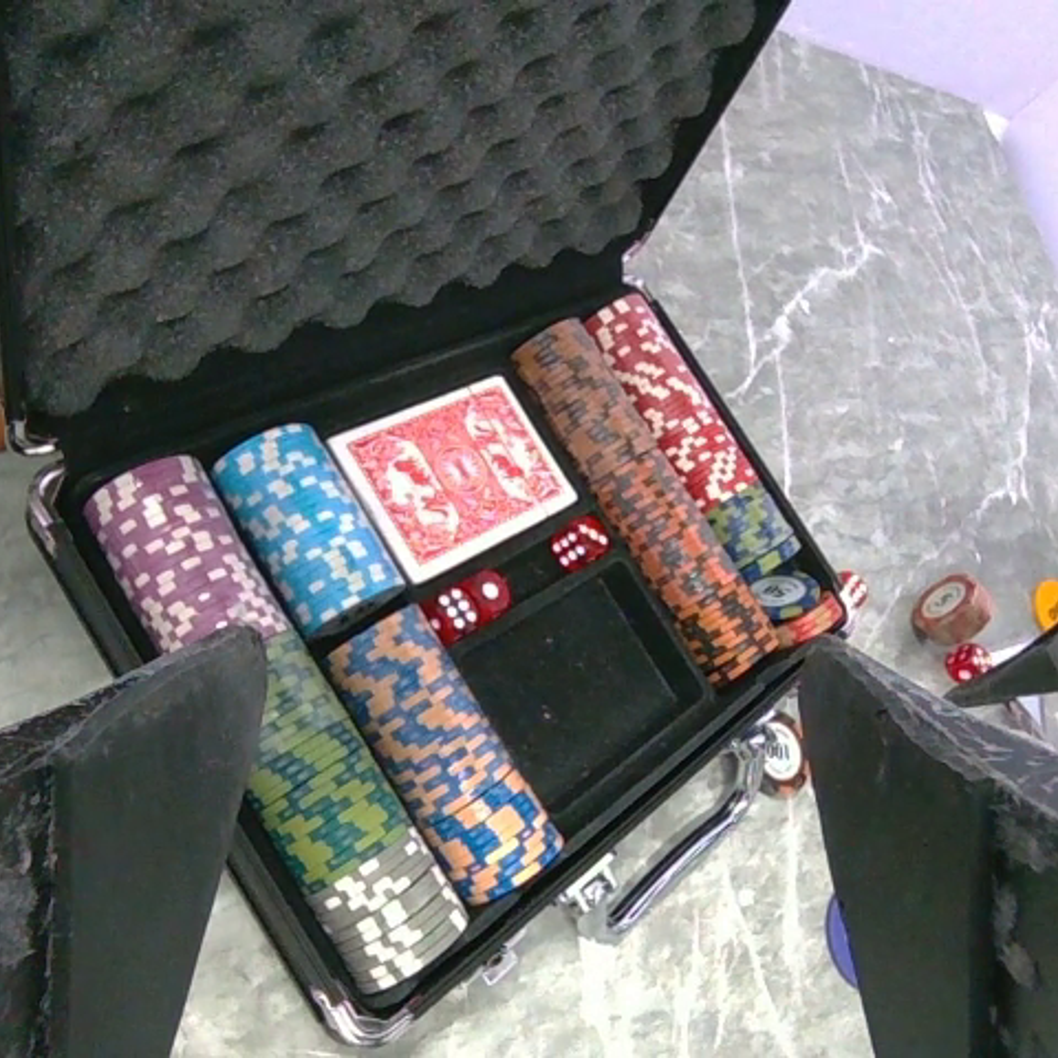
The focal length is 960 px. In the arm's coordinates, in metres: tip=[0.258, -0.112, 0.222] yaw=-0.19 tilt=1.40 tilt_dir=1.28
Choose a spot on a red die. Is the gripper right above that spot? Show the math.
Red die: at (578, 545)
Spot straight below the gripper: (221, 847)
Error right in the picture ≈ 0.117 m
Error up in the picture ≈ 0.131 m
Picture right, in the arm's axes = (cos(yaw), sin(yaw)) = (cos(-0.19), sin(-0.19)) = (0.982, -0.189)
Picture up, in the arm's axes = (-sin(yaw), cos(yaw)) = (0.189, 0.982)
Move = error right * picture right + error up * picture up = 0.117 * (0.982, -0.189) + 0.131 * (0.189, 0.982) = (0.140, 0.107) m
Target = tip + move = (0.258, -0.112) + (0.140, 0.107) = (0.398, -0.005) m
Distance to move = sqrt(0.140^2 + 0.107^2) = 0.176 m
Lined up (within 0.02 m)? 0.176 >= 0.02, so no
